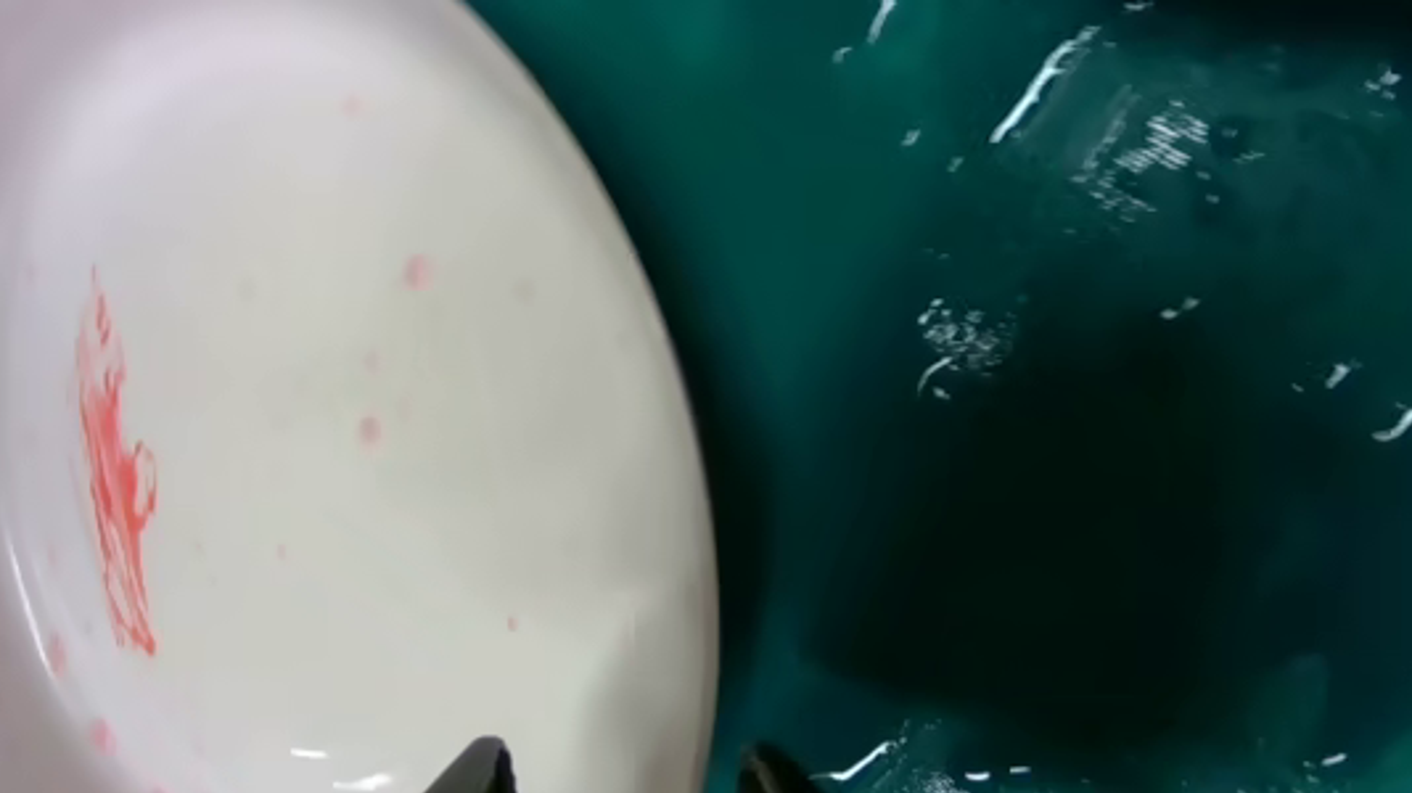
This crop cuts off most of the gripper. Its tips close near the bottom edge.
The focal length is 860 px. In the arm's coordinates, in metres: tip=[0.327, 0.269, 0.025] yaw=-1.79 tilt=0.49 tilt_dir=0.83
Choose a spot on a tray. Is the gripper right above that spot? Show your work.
Tray: pixel (1106, 397)
Spot straight below the gripper: (704, 691)
Error right in the picture ≈ 0.045 m
Error up in the picture ≈ 0.043 m
Picture right, in the arm's axes = (cos(yaw), sin(yaw)) = (cos(-1.79), sin(-1.79)) = (-0.217, -0.976)
Picture up, in the arm's axes = (-sin(yaw), cos(yaw)) = (0.976, -0.217)
Move = error right * picture right + error up * picture up = 0.045 * (-0.217, -0.976) + 0.043 * (0.976, -0.217) = (0.032, -0.053) m
Target = tip + move = (0.327, 0.269) + (0.032, -0.053) = (0.359, 0.216) m
Length of the move = sqrt(0.032^2 + (-0.053)^2) = 0.062 m
Lined up (within 0.02 m)? 0.062 >= 0.02, so no
